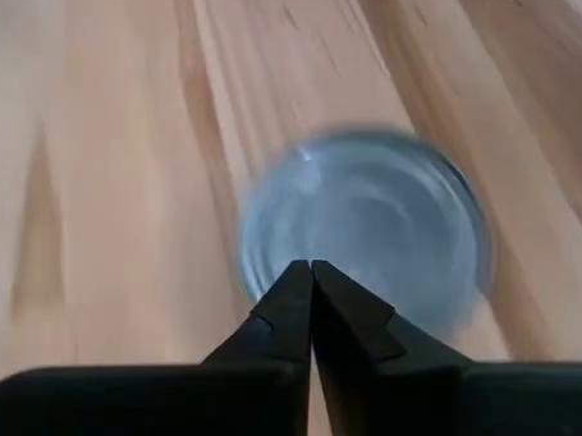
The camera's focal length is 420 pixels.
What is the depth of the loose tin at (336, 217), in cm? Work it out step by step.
Actual span ≈ 10.3 cm
Edges: (247, 199), (488, 249)
Span in pixels = √((488 − 247)² + (249 − 199)²) = 246 px
Distance = focal length × actual span ÷ span in pixels = 420 × 10.3 ÷ 246 = 17.6 cm
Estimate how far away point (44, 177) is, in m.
0.23
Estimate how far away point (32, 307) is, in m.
0.20
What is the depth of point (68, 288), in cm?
19.8
